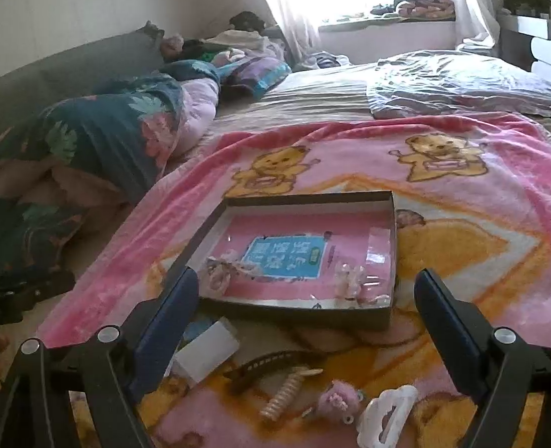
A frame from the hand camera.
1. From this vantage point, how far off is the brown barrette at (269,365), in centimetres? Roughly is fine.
30 centimetres
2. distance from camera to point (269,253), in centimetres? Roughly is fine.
46 centimetres
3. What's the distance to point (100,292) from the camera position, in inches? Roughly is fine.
19 inches
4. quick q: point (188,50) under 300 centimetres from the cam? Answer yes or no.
Yes
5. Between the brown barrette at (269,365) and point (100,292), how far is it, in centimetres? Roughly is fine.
37 centimetres
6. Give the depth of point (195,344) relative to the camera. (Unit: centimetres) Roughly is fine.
32 centimetres
